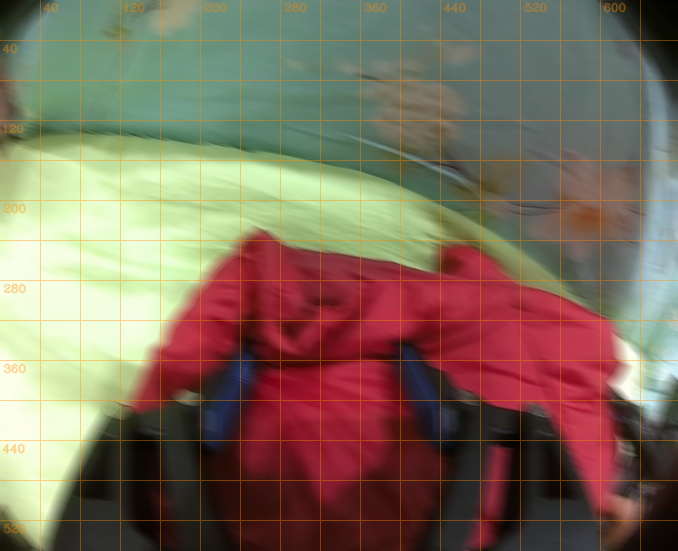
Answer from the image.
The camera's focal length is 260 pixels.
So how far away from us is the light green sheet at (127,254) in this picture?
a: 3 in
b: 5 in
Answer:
b: 5 in
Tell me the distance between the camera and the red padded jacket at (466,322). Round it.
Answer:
4 in
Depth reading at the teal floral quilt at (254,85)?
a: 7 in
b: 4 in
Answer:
b: 4 in
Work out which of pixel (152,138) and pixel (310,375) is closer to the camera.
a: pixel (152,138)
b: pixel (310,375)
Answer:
b: pixel (310,375)
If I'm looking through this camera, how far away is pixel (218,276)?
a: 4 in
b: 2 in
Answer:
a: 4 in
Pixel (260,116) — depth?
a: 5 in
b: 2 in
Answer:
a: 5 in
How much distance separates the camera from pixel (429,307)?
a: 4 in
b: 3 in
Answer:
a: 4 in
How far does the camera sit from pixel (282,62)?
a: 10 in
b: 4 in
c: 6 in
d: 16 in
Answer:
b: 4 in
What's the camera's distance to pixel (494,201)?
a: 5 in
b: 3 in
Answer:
a: 5 in
